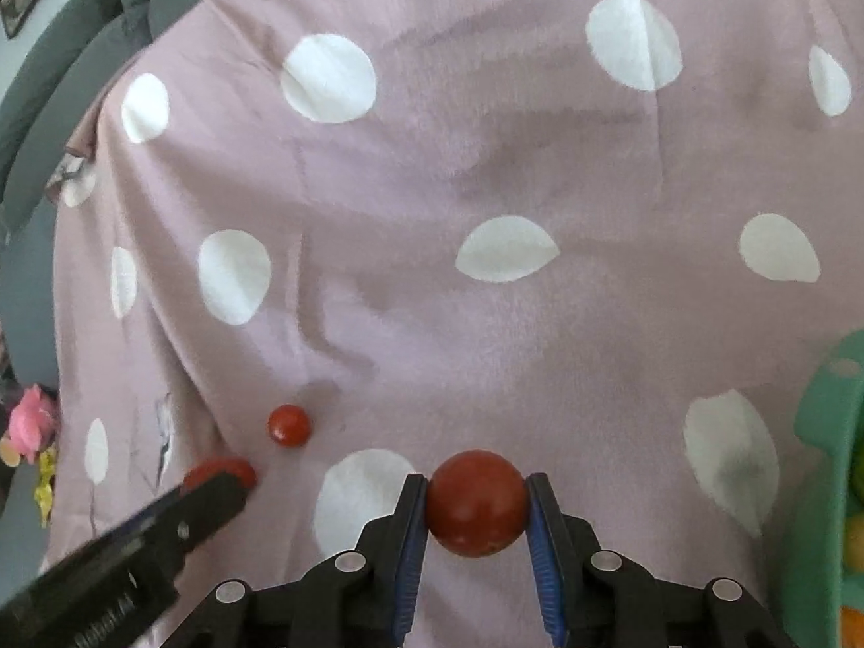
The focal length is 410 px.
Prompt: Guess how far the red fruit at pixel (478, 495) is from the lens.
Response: about 4 inches

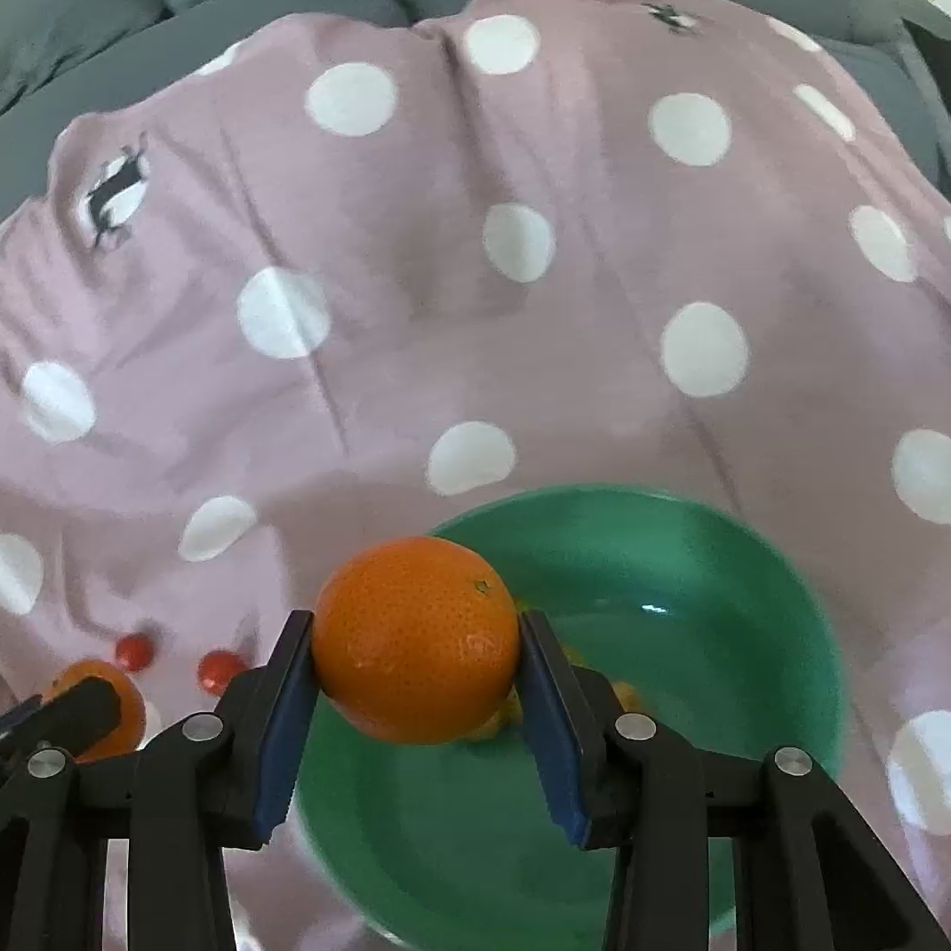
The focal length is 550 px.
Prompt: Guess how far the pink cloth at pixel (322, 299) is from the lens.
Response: about 15 inches

